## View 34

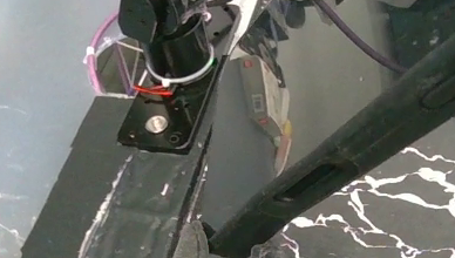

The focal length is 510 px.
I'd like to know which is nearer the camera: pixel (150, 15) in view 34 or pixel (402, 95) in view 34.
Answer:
Looks like pixel (402, 95) in view 34.
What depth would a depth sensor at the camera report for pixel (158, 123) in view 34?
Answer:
It's roughly 46.9 centimetres from the lens.
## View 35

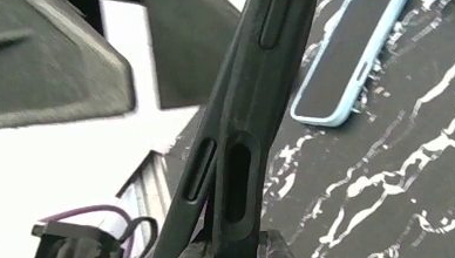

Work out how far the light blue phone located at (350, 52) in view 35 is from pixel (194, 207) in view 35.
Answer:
The distance is about 38.2 centimetres.
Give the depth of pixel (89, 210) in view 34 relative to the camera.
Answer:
Somewhere near 42.5 centimetres.
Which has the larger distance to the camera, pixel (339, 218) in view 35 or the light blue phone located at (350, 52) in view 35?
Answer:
The light blue phone located at (350, 52) in view 35 lies farther out.
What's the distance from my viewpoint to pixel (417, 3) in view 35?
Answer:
Approximately 45.4 centimetres.
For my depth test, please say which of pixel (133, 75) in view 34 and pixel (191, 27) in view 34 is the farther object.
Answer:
Pixel (133, 75) in view 34, by depth.
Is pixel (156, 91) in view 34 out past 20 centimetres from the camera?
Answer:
Yes.
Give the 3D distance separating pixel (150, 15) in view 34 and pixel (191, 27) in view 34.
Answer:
That's roughly 5.3 centimetres.
